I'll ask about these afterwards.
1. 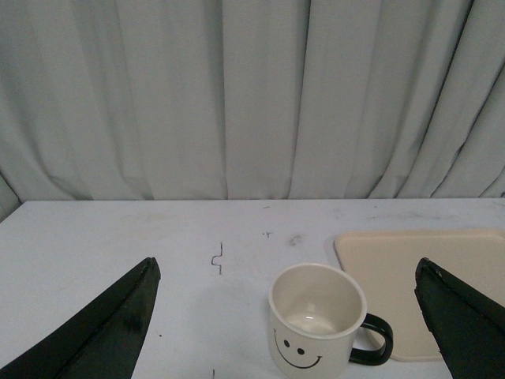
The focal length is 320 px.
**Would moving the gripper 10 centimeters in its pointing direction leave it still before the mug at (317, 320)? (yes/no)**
Yes

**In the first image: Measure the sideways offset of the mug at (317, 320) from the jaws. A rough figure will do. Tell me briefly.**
7 centimeters to the right, approximately.

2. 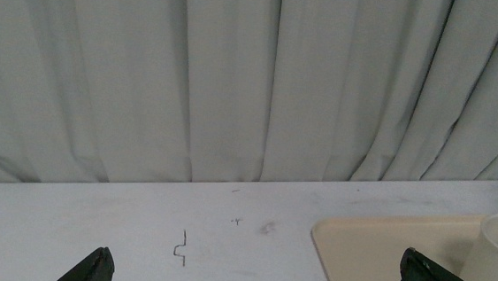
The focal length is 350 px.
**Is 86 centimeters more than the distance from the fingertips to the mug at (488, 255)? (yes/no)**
Yes

